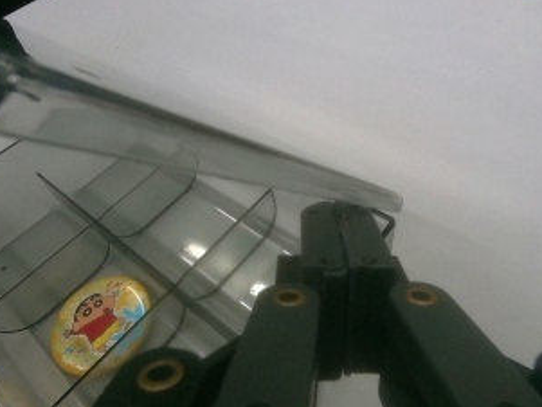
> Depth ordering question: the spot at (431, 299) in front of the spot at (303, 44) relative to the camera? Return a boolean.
true
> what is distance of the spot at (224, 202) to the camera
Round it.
about 0.21m
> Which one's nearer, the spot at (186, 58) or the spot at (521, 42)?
the spot at (521, 42)
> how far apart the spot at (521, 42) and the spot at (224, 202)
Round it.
about 0.23m
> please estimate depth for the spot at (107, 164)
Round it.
about 0.25m
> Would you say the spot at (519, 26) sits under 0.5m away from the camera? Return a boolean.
true
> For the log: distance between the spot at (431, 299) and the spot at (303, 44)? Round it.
about 0.27m
